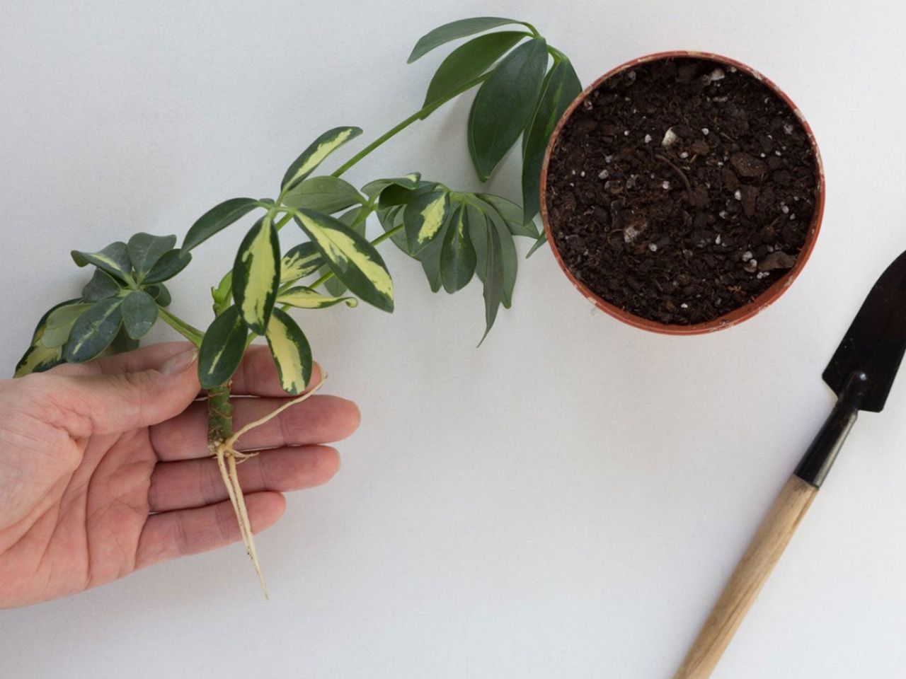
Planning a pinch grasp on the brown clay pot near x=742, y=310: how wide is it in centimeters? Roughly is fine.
about 11 cm
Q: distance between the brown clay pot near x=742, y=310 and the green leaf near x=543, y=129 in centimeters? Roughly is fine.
about 10 cm
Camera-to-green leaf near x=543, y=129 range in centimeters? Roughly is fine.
about 46 cm
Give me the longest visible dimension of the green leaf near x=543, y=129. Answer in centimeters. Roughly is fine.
about 6 cm
